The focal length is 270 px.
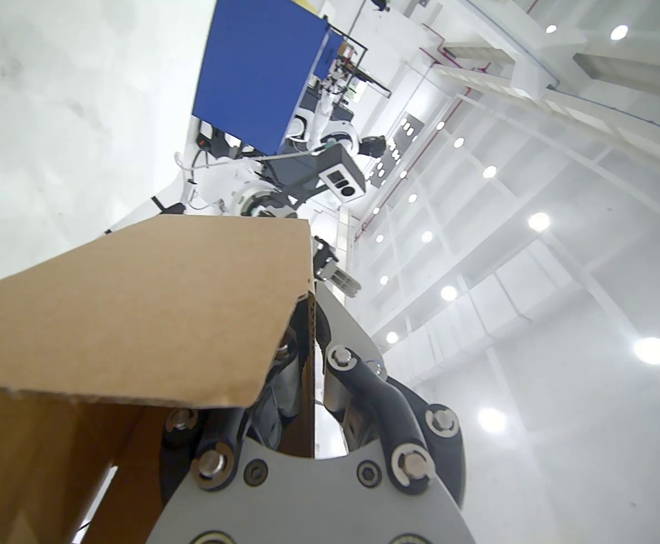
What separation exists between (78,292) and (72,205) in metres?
0.411

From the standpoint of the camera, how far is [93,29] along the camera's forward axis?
10.30 inches

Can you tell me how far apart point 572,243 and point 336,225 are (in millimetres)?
6014

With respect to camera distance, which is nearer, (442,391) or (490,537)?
(490,537)

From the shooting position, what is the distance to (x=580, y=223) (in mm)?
4066

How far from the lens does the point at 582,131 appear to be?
4.427 metres

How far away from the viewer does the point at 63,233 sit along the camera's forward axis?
1.153 feet

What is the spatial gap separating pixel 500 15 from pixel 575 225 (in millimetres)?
3838

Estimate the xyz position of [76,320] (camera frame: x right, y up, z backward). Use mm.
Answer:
(-70, -13, -65)

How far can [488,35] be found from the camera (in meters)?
5.137

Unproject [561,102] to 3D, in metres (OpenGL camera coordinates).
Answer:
(3.874, 2.857, -4.515)

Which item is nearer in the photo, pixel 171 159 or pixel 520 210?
pixel 171 159

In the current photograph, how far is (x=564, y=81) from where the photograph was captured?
4.780m

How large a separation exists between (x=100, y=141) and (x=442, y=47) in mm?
9901

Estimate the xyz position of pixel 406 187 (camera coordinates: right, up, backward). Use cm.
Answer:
(235.0, 261.7, -855.5)

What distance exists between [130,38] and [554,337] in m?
4.855

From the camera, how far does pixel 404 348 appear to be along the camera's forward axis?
18.419ft

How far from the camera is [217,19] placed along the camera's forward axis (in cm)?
110.9

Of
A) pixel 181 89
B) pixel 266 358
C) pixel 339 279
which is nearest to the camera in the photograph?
pixel 266 358

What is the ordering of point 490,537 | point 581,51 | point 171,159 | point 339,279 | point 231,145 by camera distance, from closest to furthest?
point 339,279 < point 171,159 < point 231,145 < point 490,537 < point 581,51

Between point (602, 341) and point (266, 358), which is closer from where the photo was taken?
point (266, 358)

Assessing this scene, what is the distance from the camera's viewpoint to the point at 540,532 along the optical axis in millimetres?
2611

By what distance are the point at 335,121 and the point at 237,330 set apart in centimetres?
270.0
